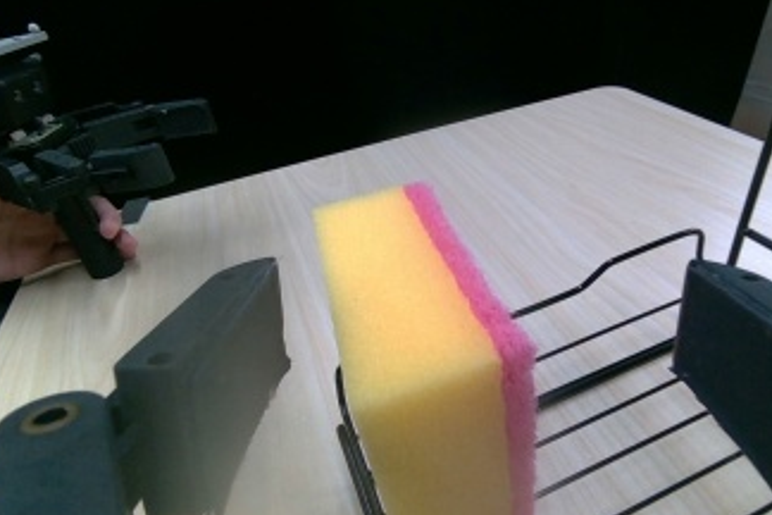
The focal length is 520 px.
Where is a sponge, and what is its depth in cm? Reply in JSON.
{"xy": [418, 363], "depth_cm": 8.1}
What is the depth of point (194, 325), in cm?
7.3
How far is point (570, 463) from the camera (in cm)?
21.9
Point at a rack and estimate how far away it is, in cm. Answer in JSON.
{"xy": [644, 363], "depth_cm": 25.5}
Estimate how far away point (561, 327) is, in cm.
28.3
